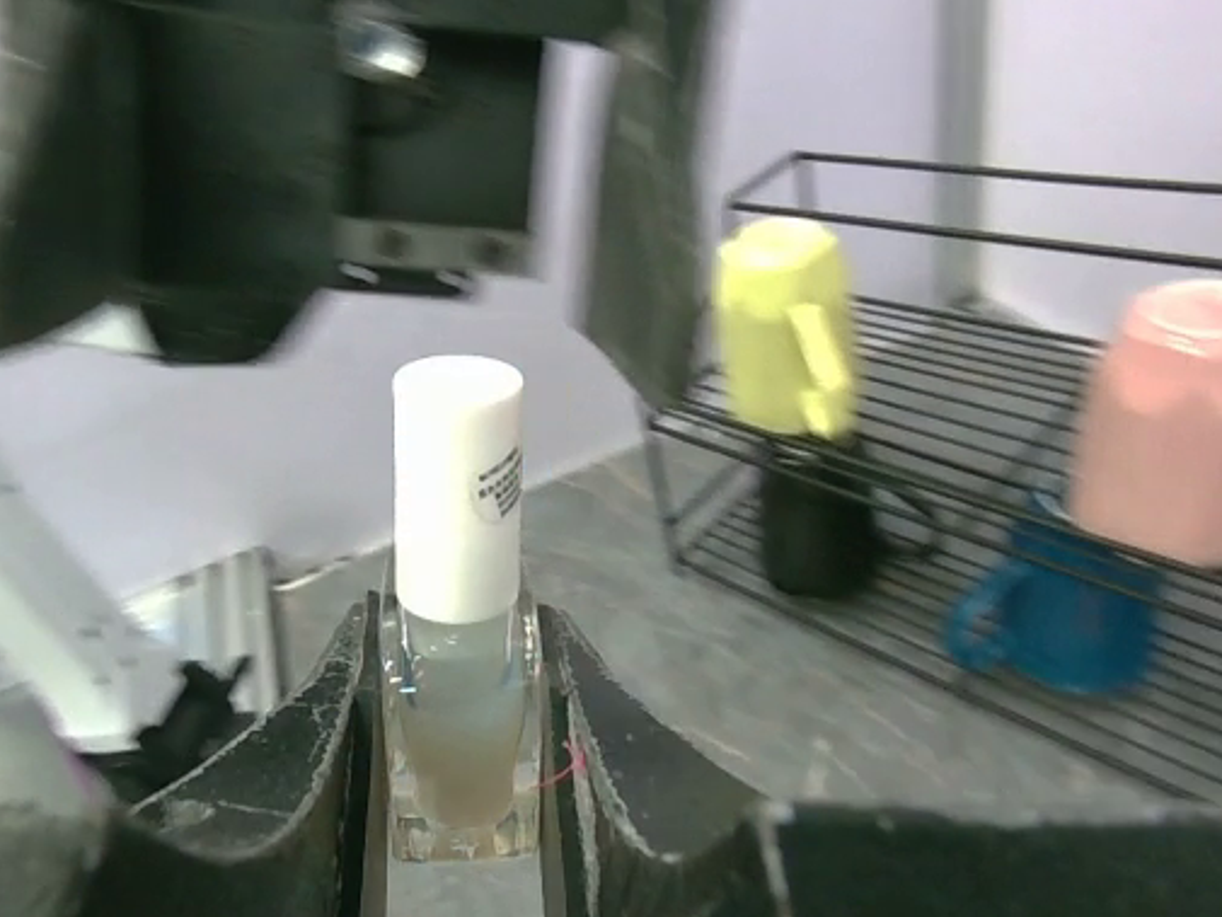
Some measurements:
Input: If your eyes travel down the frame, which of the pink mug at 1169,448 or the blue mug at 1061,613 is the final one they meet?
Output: the blue mug
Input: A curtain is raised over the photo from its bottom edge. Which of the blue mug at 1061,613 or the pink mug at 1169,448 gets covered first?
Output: the blue mug
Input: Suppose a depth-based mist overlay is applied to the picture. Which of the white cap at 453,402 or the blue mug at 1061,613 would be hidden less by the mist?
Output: the white cap
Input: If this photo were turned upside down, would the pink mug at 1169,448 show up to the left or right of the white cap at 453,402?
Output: left
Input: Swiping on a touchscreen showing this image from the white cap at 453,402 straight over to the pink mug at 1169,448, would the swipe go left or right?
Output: right
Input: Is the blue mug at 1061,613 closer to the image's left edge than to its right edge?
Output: no
